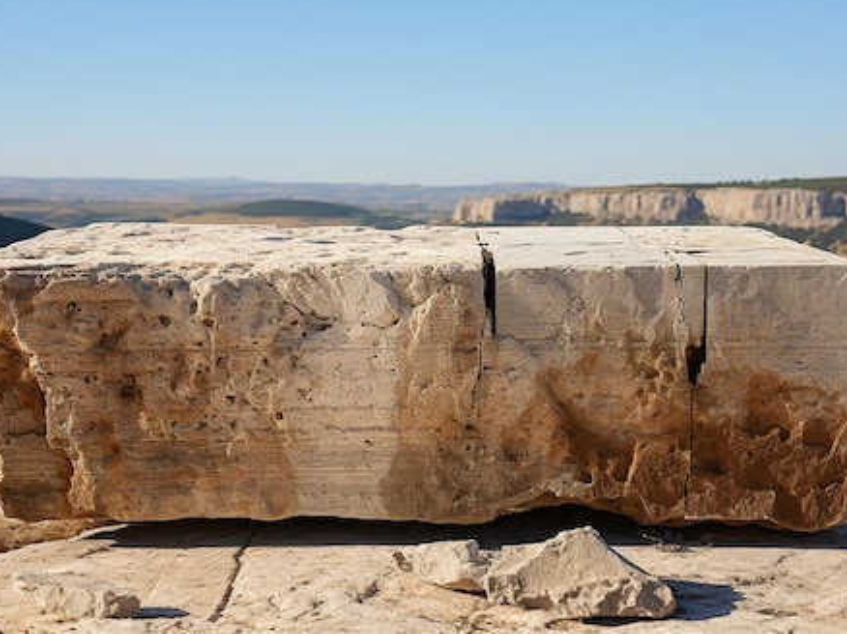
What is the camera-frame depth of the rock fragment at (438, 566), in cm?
358.6
